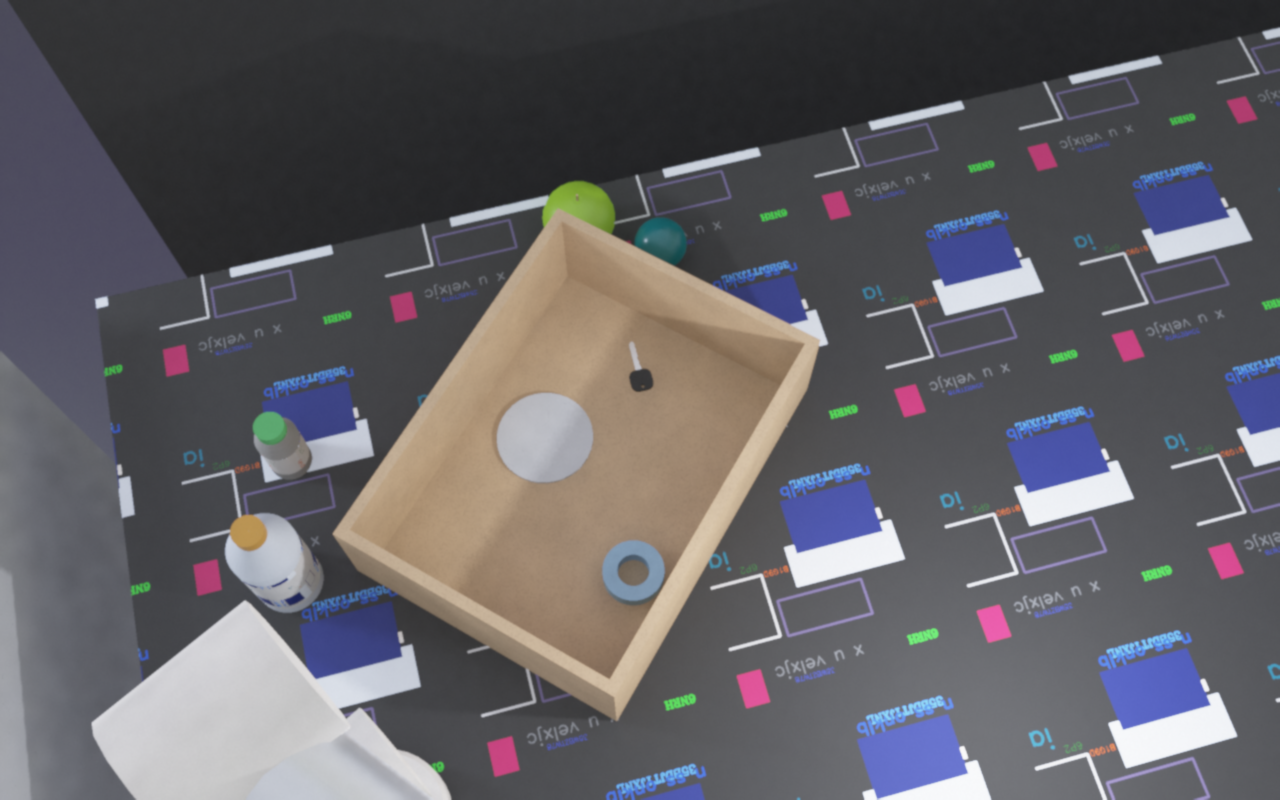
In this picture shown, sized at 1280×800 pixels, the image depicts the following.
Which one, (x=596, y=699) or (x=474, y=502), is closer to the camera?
(x=596, y=699)

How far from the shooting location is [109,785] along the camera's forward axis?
60.89 inches

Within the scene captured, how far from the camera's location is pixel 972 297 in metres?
1.475

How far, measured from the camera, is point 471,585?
52.98 inches

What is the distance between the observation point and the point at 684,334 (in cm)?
145.0

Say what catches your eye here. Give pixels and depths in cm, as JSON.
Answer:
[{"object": "coaster", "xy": [545, 438], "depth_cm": 140.3}, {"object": "bottle", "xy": [281, 445], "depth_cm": 132.7}]

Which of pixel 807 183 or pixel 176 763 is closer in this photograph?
pixel 176 763

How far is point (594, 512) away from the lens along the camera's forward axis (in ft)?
4.513

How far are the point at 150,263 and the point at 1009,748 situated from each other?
1.633m

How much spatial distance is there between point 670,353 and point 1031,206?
1.465 feet

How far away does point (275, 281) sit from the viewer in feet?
4.871

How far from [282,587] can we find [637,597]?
33.7 cm

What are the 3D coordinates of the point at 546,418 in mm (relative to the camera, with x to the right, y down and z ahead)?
(-98, 19, 1412)

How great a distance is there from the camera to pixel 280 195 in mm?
1909

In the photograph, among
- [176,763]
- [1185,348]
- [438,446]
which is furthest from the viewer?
[1185,348]

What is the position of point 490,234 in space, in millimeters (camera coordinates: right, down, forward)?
(-167, -184, 1507)

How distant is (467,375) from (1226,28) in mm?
1504

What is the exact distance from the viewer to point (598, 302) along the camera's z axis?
147.0cm
